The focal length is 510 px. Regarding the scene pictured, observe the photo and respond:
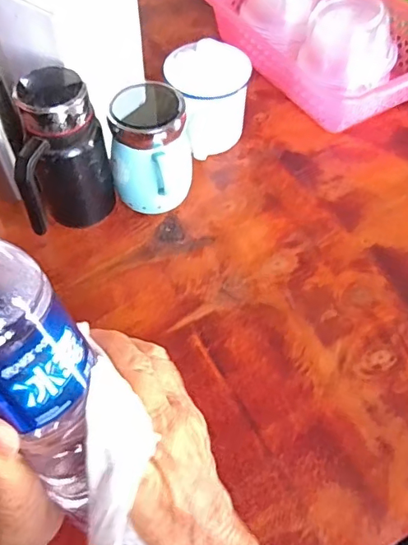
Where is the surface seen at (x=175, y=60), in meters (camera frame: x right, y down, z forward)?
(-0.031, -0.235, 0.550)

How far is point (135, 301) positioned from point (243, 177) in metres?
0.197

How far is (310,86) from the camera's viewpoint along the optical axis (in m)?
0.585

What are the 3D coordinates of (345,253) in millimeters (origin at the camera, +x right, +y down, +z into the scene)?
(145, -19, 526)

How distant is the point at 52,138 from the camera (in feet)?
1.452

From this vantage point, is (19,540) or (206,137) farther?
(206,137)

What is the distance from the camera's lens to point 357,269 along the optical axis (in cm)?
51.7

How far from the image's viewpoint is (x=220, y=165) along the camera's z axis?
59.3cm

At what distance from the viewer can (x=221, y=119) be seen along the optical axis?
571mm

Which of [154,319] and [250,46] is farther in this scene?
[250,46]

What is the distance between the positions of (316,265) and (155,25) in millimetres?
473

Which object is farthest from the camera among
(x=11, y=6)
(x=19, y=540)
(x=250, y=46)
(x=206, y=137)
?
(x=250, y=46)

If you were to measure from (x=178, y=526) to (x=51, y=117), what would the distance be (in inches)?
12.90

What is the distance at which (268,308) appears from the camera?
493 millimetres

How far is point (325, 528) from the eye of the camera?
397mm

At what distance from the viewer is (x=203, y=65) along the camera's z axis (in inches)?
20.93

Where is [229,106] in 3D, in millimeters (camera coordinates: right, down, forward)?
(29, -189, 569)

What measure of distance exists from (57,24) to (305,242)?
31.7 cm

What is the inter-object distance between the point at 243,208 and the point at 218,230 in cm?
4.0

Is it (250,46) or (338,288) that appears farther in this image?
(250,46)

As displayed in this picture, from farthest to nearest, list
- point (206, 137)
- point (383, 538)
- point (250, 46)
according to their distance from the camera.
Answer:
point (250, 46), point (206, 137), point (383, 538)

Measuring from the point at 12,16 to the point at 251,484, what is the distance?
0.460 metres

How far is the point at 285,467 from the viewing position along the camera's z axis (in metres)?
0.420
